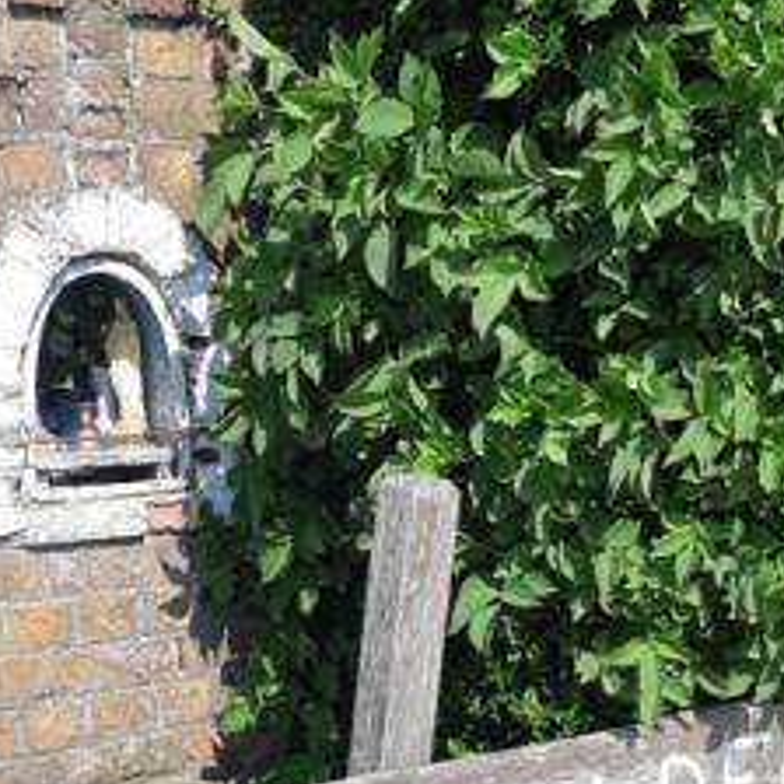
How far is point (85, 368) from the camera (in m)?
3.055
